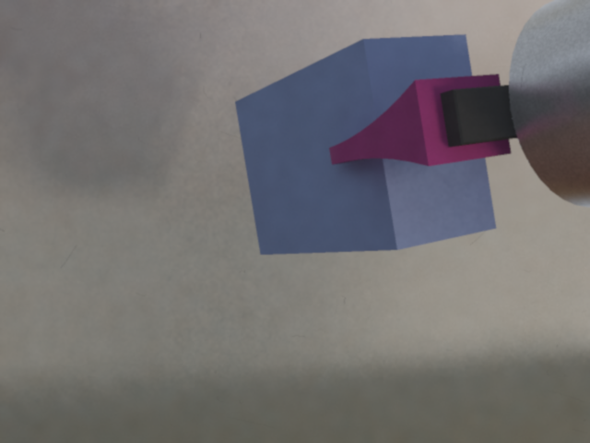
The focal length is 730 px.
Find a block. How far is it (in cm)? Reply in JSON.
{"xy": [362, 189], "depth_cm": 27.9}
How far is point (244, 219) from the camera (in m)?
0.542
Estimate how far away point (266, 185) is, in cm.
34.8
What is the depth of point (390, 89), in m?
0.268
